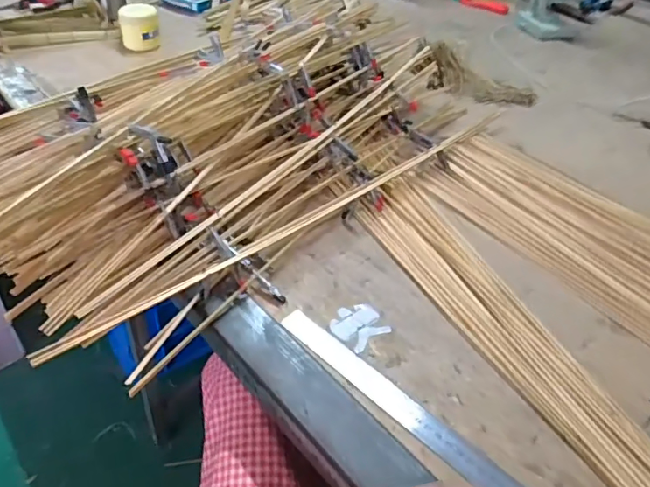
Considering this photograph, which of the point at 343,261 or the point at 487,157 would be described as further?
the point at 487,157

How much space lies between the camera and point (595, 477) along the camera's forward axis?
43.6 cm

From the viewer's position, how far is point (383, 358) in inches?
19.82

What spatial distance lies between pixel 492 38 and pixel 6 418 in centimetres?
140.8

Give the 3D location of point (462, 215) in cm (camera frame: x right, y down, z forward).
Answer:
(17.6, -3.7, 68.6)

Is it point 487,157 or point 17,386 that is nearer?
point 487,157

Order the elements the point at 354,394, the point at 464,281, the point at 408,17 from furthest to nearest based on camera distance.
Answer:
the point at 408,17
the point at 464,281
the point at 354,394

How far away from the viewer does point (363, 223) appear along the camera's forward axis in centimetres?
65.1

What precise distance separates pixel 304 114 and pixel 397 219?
7.29 inches

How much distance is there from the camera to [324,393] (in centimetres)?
46.3

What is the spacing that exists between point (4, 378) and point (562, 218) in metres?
1.20

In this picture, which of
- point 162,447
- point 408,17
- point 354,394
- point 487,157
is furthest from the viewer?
point 408,17

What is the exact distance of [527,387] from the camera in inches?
19.34

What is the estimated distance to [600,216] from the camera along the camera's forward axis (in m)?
0.69

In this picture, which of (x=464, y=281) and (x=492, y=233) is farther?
(x=492, y=233)

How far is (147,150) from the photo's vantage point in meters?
0.50

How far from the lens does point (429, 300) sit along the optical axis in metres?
0.57

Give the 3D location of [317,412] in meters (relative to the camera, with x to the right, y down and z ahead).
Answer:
(-0.009, 0.149, 0.447)

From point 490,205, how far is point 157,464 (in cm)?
81.2

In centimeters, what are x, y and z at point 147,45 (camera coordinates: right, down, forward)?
(-38.0, -42.4, 102.2)

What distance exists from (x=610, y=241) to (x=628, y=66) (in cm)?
61.2

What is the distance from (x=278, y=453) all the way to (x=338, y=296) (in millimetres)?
172

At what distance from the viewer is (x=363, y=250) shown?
2.030 ft
